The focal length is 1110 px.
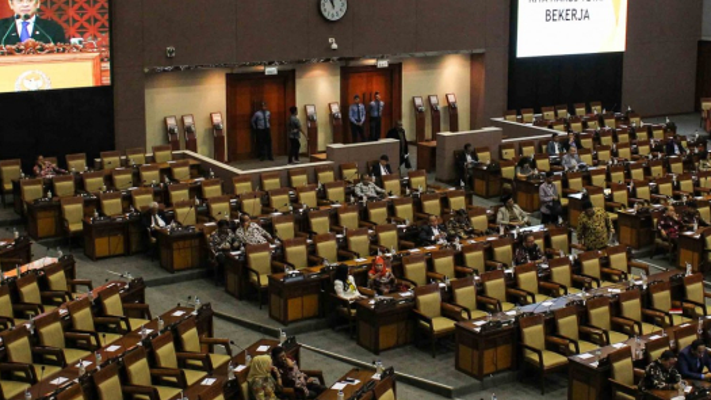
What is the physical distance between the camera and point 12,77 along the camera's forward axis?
19562mm

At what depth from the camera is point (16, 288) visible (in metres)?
12.8

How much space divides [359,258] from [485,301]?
2385mm

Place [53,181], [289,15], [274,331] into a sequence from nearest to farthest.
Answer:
[274,331] → [53,181] → [289,15]

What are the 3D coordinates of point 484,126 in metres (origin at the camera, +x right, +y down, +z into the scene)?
(3.02, -1.72, 26.01)

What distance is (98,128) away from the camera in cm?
2080

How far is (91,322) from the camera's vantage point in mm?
12063

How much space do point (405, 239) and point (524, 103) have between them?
11089 mm

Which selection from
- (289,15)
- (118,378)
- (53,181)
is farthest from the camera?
(289,15)

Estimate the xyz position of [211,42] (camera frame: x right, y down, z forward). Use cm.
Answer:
(-284, -310, 2179)

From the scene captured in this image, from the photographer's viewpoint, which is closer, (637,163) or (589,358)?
(589,358)

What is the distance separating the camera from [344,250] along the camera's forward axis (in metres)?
15.5

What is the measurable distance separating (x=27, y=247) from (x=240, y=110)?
9.16 m

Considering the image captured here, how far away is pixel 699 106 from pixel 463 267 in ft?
58.4

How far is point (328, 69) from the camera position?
24.4m

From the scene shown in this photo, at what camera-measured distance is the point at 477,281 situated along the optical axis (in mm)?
13895

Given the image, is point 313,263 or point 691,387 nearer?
point 691,387

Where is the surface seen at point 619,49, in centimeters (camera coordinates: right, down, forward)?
(663, -378, 2787)

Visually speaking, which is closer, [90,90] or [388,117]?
[90,90]

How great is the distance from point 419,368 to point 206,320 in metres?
2.50

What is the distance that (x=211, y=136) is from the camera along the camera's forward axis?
23125mm

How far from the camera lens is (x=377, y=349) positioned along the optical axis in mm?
13120

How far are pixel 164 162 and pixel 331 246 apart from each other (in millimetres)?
5997
